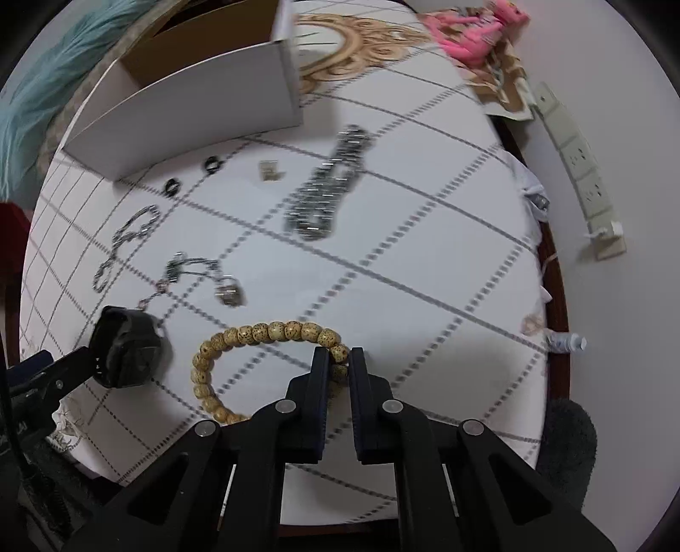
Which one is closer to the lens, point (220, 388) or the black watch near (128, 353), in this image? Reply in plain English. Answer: Going with the black watch near (128, 353).
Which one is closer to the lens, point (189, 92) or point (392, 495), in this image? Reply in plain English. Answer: Going with point (189, 92).
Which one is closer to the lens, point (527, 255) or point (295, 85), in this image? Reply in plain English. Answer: Going with point (295, 85).
